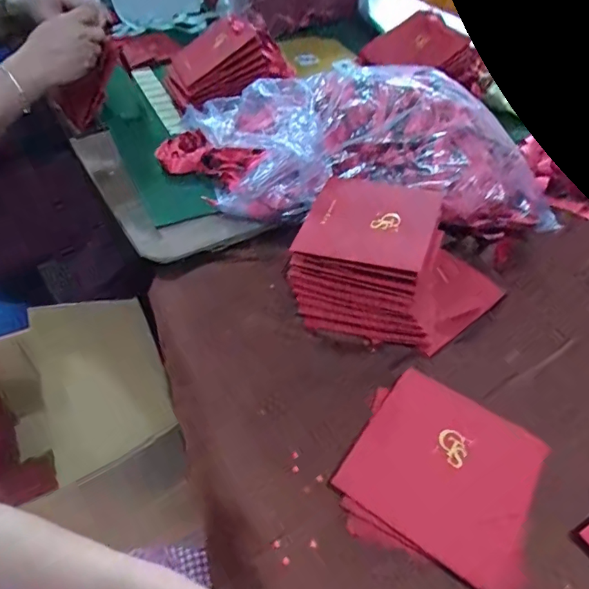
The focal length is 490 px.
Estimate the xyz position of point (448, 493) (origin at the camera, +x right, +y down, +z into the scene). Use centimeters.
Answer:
(12.8, 16.6, 40.5)

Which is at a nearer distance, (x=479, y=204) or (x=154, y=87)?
(x=479, y=204)

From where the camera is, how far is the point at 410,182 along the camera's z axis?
23.55 inches

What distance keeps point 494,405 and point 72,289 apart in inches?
30.17

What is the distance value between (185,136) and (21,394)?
55.0 cm

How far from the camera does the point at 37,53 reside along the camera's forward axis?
24.99 inches

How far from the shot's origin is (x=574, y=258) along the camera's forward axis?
2.025 ft

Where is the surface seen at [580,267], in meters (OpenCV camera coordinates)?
(0.356, -0.033, 0.606)

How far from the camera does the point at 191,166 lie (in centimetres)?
67.3

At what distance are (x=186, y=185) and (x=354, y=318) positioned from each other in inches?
12.41

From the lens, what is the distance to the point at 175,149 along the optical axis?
697mm

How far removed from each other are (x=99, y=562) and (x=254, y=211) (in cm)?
41.6

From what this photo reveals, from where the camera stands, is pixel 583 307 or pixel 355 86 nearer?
pixel 583 307

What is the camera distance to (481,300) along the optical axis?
54.9 cm

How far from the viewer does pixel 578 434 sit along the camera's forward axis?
46.5cm

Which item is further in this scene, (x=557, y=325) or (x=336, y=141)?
(x=336, y=141)

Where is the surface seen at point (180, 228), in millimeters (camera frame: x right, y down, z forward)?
(-142, -82, 604)

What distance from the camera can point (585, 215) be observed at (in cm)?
66.2

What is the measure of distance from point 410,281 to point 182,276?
10.19 inches

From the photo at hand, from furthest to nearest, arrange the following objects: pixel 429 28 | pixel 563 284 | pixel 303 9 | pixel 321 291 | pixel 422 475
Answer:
pixel 303 9, pixel 429 28, pixel 563 284, pixel 321 291, pixel 422 475

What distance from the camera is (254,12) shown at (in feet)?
3.224

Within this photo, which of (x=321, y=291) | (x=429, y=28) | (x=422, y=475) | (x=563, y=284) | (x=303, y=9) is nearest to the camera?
(x=422, y=475)

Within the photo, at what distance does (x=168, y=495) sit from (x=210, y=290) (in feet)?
1.036
